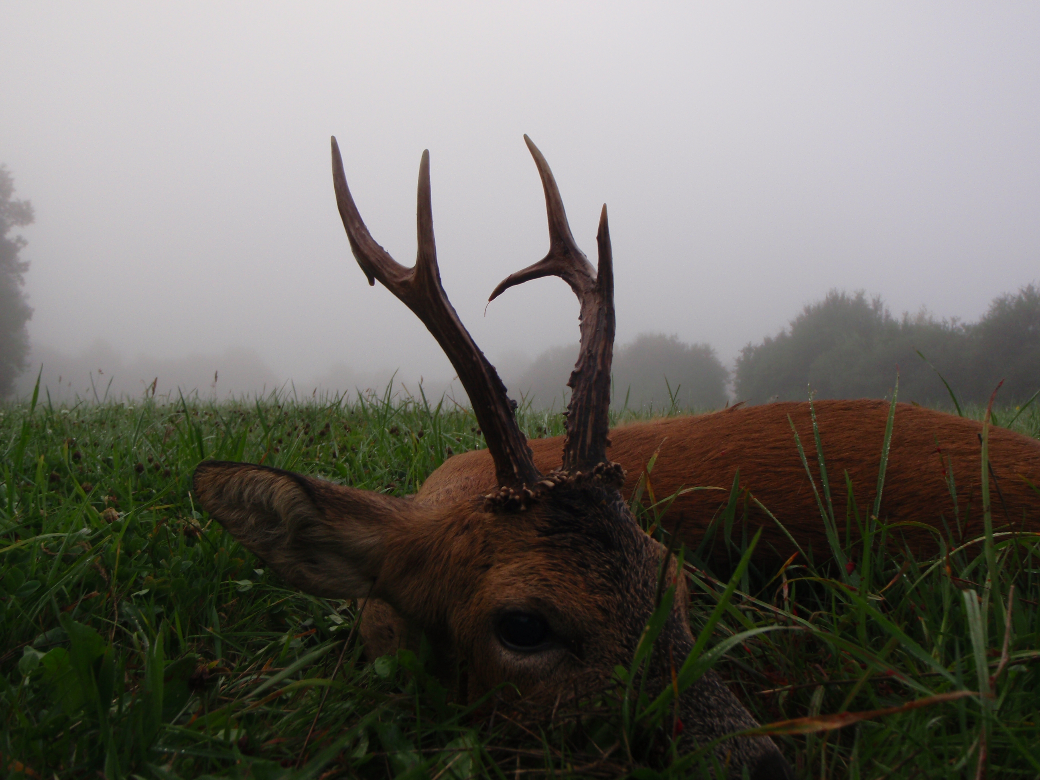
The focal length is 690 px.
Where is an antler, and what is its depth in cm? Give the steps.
Pixel: (441, 324)
Opposite edges: (335, 139), (534, 483)
Apparent size = sqrt((534 - 335)^2 + (483 - 139)^2) = 397 px
Real size ≈ 22.0 cm
Depth = focal length * real size / apparent size = 690 * 22.0 / 397 = 38.2 cm
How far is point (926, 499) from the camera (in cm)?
43.6
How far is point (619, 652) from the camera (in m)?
0.313
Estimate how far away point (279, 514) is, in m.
0.375
